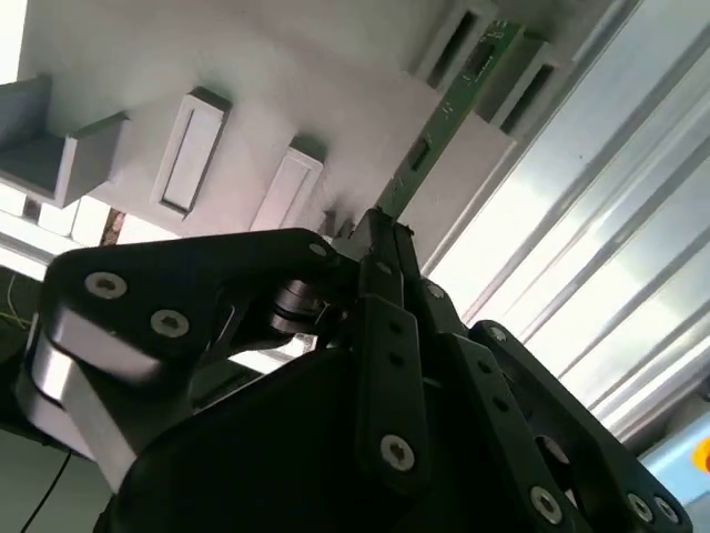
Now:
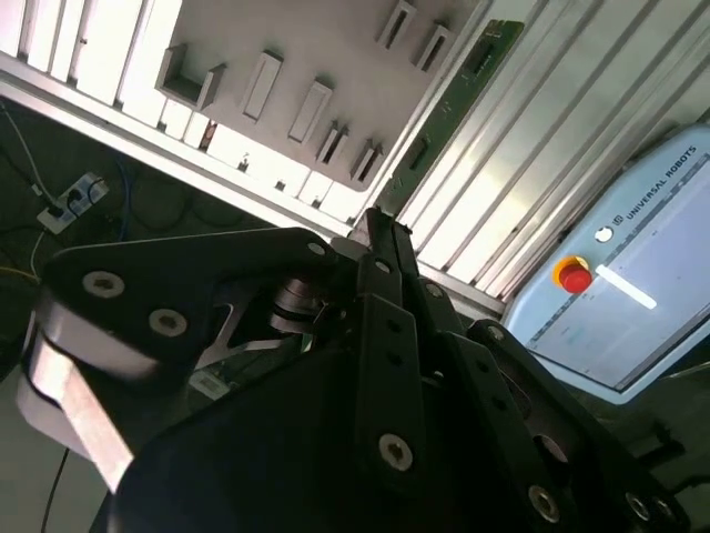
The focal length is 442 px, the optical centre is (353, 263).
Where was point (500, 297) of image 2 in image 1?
hidden
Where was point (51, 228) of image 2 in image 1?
hidden
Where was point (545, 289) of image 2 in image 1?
[678, 475]
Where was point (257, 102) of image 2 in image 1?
[186, 182]
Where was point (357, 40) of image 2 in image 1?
[373, 70]
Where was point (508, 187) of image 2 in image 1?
[626, 314]
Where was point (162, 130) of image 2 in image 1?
[35, 219]
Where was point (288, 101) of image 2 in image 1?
[245, 178]
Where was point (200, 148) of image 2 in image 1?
hidden
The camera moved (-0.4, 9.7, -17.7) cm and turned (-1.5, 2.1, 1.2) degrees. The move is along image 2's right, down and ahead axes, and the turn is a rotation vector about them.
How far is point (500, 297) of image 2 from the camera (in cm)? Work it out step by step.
In image 1: hidden, so can't triangulate
Estimated depth: about 51.2 cm
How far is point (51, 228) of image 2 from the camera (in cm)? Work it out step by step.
In image 1: hidden, so can't triangulate
Estimated depth: about 131.8 cm
